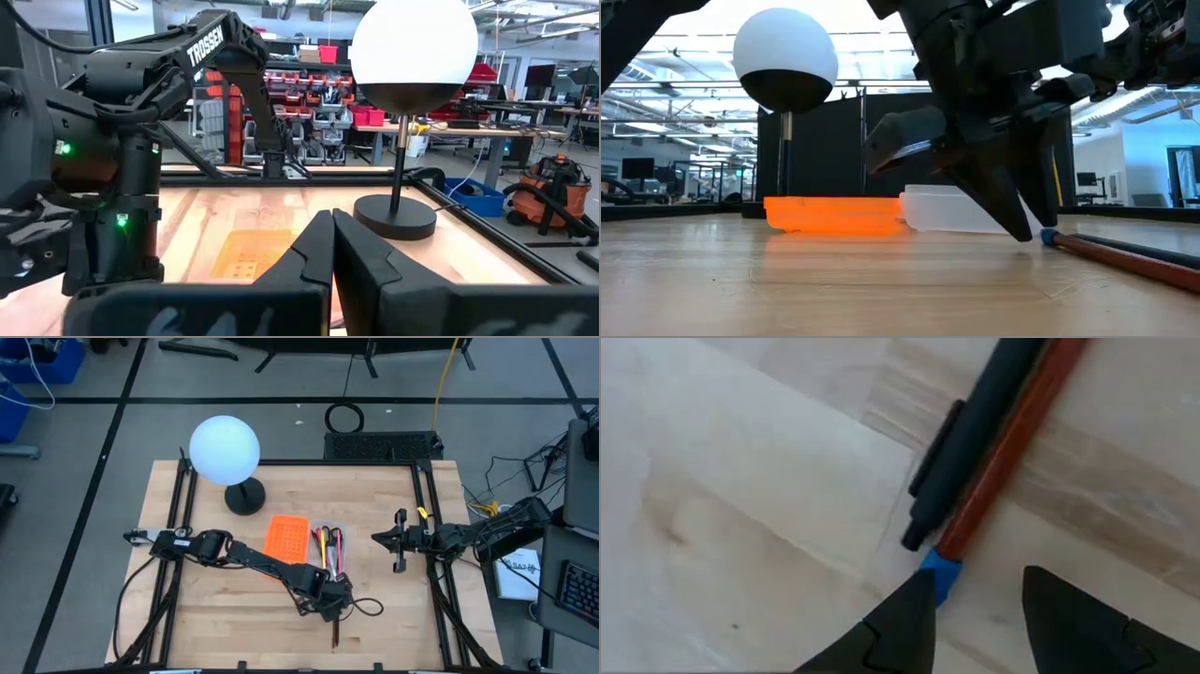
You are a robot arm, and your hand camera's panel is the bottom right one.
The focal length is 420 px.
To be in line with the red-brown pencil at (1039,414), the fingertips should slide 1.4 cm to the right.
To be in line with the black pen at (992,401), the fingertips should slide 0.3 cm to the right.
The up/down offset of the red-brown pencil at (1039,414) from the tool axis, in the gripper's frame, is 4.2 cm up.
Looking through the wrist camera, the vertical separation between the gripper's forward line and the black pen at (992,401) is 4.5 cm up.
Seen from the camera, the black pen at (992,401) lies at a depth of 9.9 cm.
